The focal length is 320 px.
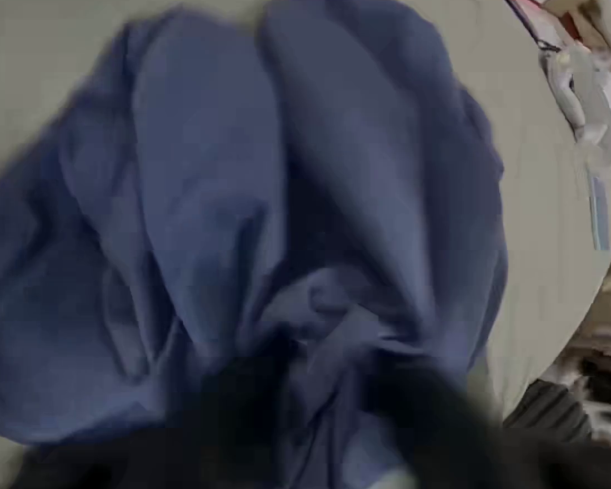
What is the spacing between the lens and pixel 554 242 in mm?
293

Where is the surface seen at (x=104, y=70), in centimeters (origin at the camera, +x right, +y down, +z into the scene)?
(-11.1, -9.1, 13.2)

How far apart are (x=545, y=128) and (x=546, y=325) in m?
0.261

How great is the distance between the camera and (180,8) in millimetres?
158

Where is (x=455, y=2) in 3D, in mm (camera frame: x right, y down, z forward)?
(183, -297, 283)

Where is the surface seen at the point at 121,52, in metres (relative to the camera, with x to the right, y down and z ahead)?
(-0.105, -0.103, 0.135)

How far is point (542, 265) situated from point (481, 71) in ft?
0.730

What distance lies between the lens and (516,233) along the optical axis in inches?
10.11

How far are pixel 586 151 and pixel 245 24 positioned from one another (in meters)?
0.588

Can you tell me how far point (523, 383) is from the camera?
24.5 centimetres

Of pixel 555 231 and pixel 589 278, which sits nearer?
pixel 555 231

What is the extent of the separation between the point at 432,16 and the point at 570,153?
31.0 cm

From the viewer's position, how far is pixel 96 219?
12.3 cm

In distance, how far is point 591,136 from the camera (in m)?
0.392

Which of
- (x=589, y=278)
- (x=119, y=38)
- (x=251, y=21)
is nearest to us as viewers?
(x=119, y=38)

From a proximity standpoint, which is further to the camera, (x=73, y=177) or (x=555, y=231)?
(x=555, y=231)

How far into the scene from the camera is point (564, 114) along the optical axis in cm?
38.4

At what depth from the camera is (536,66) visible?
1.171 feet

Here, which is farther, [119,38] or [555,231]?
[555,231]

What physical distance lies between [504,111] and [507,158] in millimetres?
61

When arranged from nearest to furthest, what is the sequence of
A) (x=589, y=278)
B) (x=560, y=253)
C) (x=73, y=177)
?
(x=73, y=177), (x=560, y=253), (x=589, y=278)

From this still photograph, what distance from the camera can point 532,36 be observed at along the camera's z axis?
15.19 inches

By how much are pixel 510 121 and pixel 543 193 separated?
9.3 centimetres
